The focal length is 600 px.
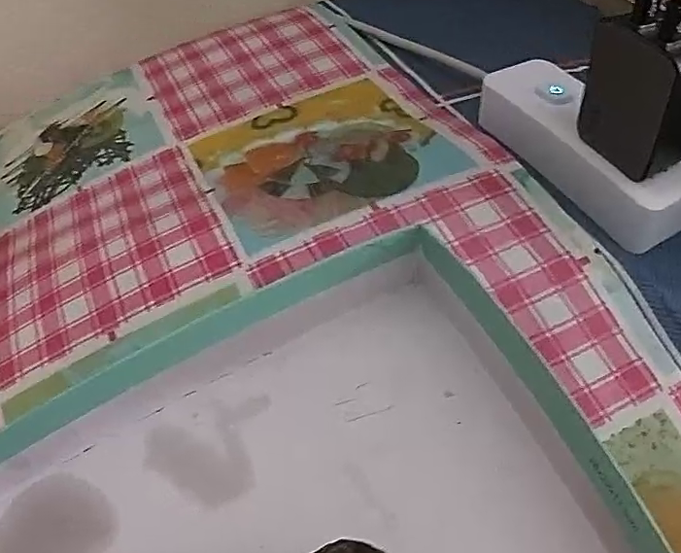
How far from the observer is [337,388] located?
21.1 cm

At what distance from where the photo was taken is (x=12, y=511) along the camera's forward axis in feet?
0.637

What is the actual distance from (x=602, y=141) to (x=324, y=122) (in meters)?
0.147

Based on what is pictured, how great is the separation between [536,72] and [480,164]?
7.3 cm

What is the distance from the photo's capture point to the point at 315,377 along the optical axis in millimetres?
215

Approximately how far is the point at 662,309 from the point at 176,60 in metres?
0.336

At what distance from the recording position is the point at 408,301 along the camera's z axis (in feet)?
0.757

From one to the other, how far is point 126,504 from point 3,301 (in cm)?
13.8

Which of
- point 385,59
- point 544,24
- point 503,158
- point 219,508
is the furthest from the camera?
point 544,24

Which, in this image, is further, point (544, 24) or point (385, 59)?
point (544, 24)

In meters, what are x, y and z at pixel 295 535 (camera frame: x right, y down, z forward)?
(-0.014, 0.083, 0.179)

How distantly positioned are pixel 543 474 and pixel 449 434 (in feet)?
0.116

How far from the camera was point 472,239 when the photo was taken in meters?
0.248

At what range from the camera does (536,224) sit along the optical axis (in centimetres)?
25.1

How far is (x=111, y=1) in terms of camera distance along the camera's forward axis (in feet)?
1.224

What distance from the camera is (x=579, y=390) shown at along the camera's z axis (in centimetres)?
20.7

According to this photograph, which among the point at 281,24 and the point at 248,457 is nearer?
the point at 248,457

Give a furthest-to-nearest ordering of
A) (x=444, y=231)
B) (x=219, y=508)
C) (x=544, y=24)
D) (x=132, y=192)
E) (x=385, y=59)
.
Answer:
1. (x=544, y=24)
2. (x=385, y=59)
3. (x=132, y=192)
4. (x=444, y=231)
5. (x=219, y=508)

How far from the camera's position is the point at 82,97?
386mm

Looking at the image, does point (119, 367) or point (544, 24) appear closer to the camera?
point (119, 367)

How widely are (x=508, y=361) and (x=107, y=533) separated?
0.153 m

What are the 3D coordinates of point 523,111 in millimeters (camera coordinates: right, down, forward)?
(87, -84, 276)

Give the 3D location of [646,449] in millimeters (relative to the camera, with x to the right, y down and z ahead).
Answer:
(112, 56, 190)
